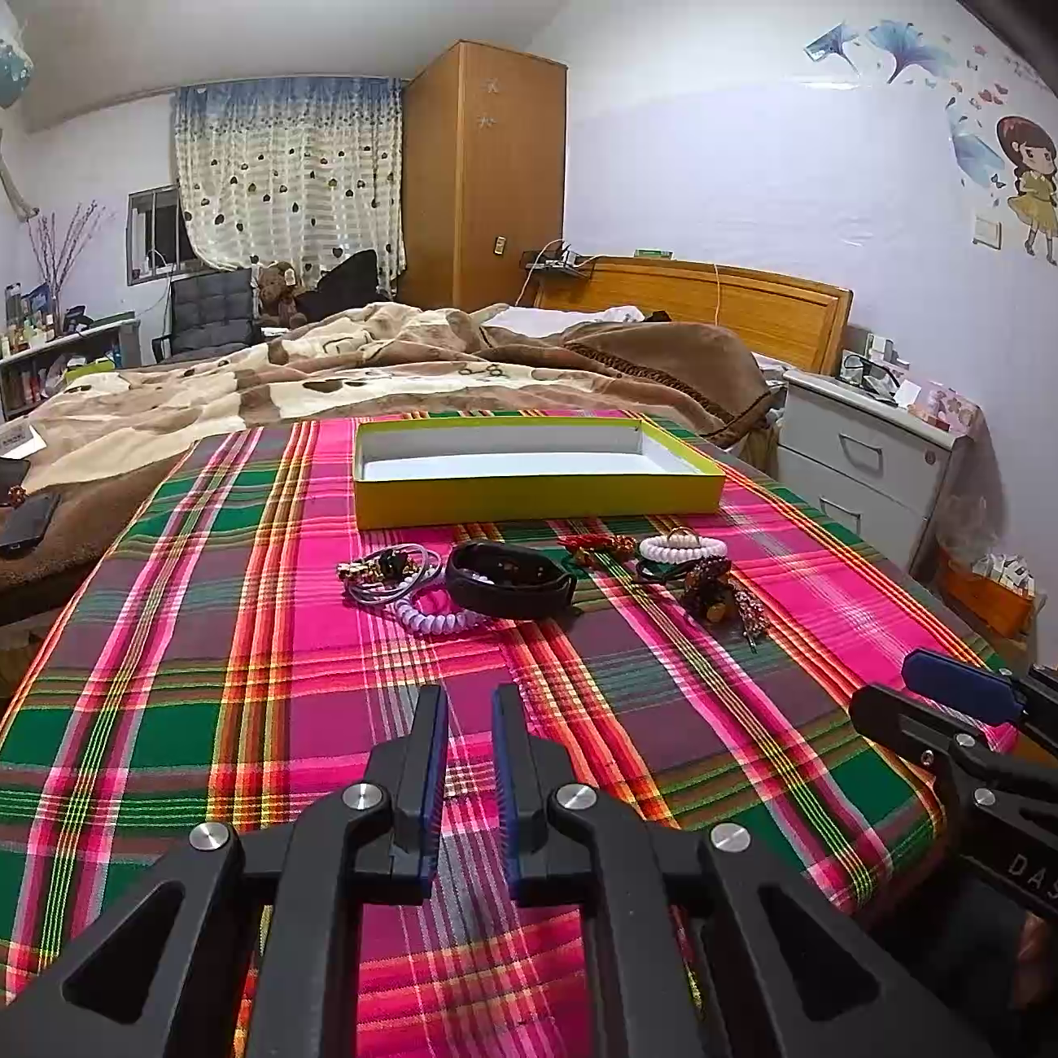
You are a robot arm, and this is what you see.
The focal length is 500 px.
From the middle of the image, which direction, left or right, should a sideways sweep go so that it meets the plaid cloth at pixel <211, 677> on its way to the border?
[A] left [B] right
A
If I push the plaid cloth at pixel <211, 677> from its right side, will it move toward the centre or away from the centre of the photo?
[A] toward the centre [B] away from the centre
B
